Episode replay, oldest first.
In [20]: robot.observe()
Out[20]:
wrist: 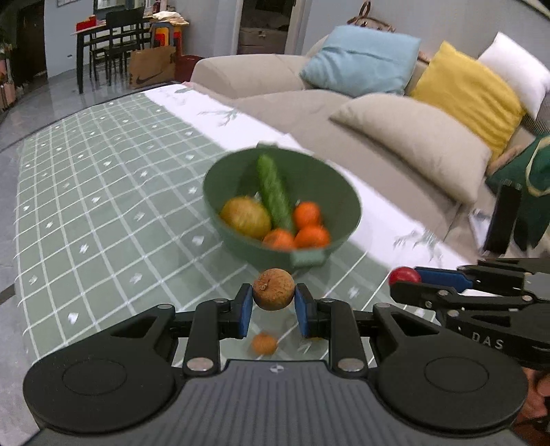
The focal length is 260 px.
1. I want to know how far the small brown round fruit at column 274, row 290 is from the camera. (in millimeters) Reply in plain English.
143 mm, roughly.
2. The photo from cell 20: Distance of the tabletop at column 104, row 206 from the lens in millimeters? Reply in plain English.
Looks like 342 mm.
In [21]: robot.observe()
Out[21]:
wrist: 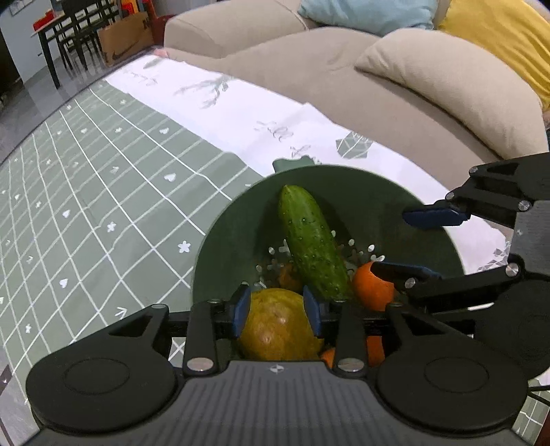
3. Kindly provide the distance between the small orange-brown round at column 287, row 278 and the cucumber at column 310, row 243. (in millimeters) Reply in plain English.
Roughly 41 mm.
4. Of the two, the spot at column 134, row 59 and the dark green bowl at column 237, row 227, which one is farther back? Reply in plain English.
The spot at column 134, row 59, by depth.
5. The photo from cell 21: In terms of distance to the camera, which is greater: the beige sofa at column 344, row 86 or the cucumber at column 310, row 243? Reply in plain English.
My answer is the beige sofa.
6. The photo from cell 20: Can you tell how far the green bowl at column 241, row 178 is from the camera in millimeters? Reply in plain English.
Looks like 369 mm.
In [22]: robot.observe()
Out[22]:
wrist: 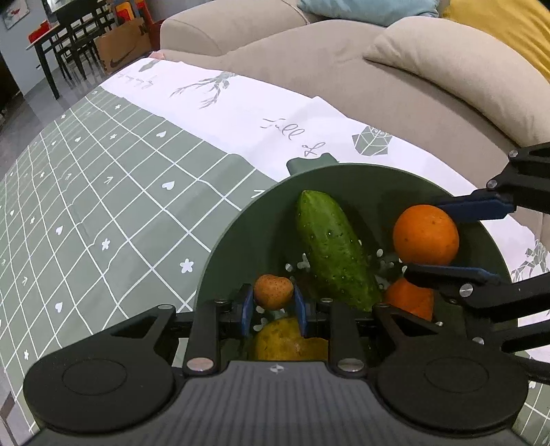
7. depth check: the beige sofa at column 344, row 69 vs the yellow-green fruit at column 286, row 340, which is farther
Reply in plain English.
The beige sofa is deeper.
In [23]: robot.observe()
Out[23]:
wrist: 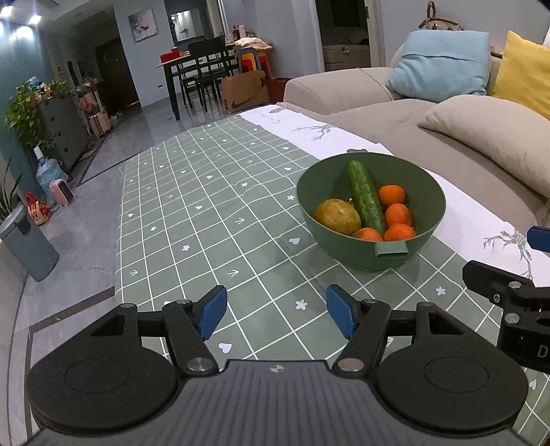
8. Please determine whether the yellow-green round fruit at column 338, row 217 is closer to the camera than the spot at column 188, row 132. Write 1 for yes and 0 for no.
1
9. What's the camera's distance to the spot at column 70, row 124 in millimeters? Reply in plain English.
The camera is 2260 mm from the spot at column 70, row 124.
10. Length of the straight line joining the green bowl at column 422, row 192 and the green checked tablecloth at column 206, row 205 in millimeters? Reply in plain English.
About 370 mm.
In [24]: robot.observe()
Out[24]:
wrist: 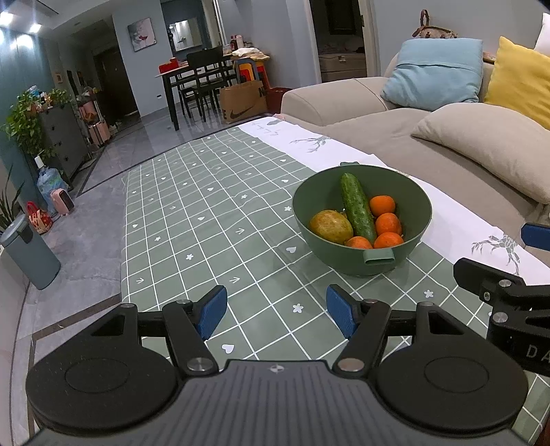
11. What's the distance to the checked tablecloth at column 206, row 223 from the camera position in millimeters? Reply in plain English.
Looks like 479 mm.
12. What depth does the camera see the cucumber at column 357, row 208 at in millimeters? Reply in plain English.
It's roughly 362 mm from the lens.
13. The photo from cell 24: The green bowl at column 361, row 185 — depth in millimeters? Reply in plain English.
The green bowl at column 361, row 185 sits about 410 mm away.
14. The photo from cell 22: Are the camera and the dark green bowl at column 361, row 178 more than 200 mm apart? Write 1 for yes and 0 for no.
0
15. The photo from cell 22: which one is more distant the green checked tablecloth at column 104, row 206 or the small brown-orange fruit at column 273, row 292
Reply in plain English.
The green checked tablecloth is further away.
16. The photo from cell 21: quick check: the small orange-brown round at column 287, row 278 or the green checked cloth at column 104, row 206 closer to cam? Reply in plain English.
The small orange-brown round.
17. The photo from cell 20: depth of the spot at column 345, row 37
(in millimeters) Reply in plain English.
Close to 874 mm.
